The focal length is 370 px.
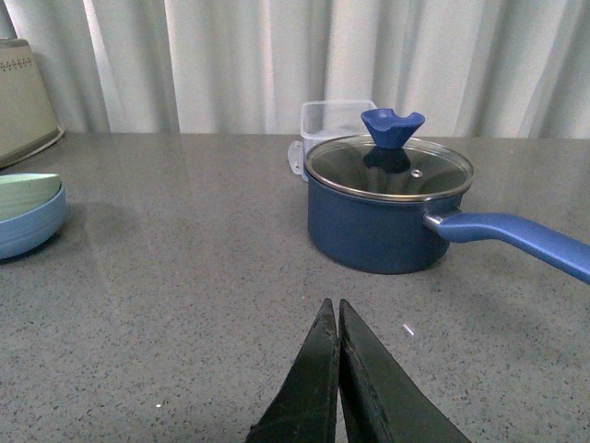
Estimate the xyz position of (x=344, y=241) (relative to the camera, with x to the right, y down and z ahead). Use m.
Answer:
(0.048, 0.015, 0.363)

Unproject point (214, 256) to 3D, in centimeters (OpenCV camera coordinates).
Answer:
(-8.7, 3.2, 39.6)

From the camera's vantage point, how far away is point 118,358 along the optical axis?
0.281m

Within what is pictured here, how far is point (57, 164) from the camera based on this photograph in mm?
636

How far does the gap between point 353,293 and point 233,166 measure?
1.176ft

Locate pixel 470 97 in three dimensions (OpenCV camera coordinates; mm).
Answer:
(352, -258, 732)

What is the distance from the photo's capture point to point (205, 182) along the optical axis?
0.568m

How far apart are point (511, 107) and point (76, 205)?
80.5 cm

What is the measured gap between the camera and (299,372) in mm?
72

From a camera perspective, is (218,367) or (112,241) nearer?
(218,367)

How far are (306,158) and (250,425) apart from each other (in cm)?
26.0

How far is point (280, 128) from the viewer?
0.771 metres

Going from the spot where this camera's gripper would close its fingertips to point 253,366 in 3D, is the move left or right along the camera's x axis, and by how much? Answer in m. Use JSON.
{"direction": "left", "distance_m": 0.039}

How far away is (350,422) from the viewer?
8.0 cm

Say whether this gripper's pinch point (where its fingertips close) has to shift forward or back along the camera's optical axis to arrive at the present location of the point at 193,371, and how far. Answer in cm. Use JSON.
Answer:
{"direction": "forward", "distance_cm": 17.0}

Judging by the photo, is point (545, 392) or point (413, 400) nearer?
point (413, 400)

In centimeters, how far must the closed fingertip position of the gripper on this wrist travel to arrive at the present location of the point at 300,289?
25.2

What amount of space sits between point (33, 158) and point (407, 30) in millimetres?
729

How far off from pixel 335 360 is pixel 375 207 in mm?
261

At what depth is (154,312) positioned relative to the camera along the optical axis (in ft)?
1.061

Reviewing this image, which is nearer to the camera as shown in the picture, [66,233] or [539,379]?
[539,379]

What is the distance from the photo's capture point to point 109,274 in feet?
1.214

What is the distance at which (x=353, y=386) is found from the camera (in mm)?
76

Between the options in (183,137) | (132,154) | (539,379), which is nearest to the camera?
(539,379)

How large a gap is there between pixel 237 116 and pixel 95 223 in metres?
0.418

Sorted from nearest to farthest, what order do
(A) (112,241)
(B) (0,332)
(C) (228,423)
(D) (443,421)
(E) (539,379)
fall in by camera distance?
(D) (443,421)
(C) (228,423)
(E) (539,379)
(B) (0,332)
(A) (112,241)

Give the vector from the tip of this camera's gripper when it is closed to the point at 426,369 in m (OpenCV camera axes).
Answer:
(0.090, 0.084, 0.171)
